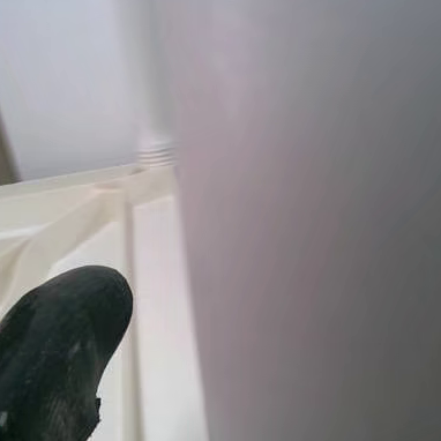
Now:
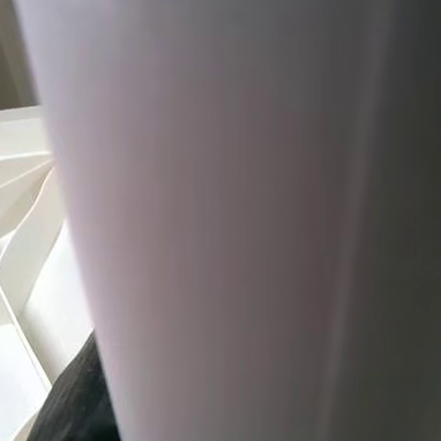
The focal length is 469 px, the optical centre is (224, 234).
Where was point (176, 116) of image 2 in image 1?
out of view
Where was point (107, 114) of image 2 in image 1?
out of view
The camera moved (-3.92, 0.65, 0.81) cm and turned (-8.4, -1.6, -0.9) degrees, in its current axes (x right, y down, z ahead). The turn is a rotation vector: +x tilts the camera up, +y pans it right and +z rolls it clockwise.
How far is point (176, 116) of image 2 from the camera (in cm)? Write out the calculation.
In image 1: out of view, so can't triangulate
Depth by eye ≈ 4.5 cm
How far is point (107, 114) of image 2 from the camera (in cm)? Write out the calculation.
In image 1: out of view, so can't triangulate
Depth by eye ≈ 4.9 cm
